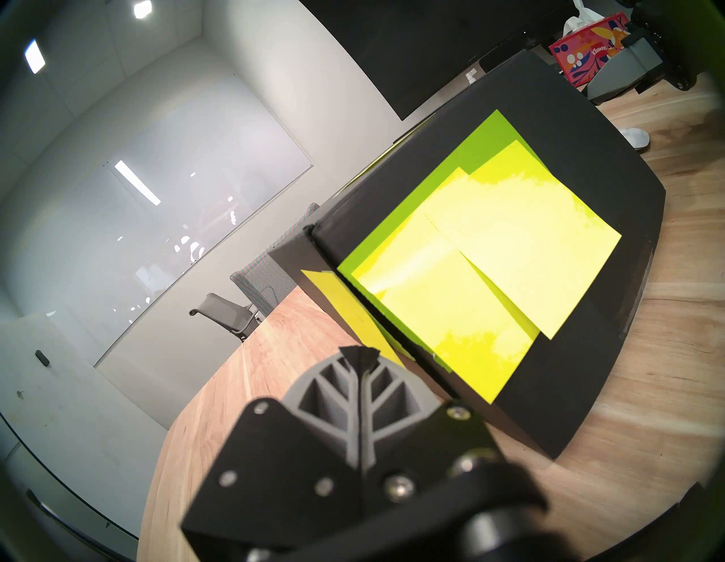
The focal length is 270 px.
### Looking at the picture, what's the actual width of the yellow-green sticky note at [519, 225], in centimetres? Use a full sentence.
Width-wise, the yellow-green sticky note at [519, 225] comes in at 7.5 centimetres.

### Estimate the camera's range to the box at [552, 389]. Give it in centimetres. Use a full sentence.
Measured from the camera, the box at [552, 389] is 11.1 centimetres away.

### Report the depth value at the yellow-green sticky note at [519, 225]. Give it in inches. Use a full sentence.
The z-distance from the camera to the yellow-green sticky note at [519, 225] is 4.8 inches.

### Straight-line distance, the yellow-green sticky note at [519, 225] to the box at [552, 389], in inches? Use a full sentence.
The vector from the yellow-green sticky note at [519, 225] to the box at [552, 389] has a length of 3.0 inches.

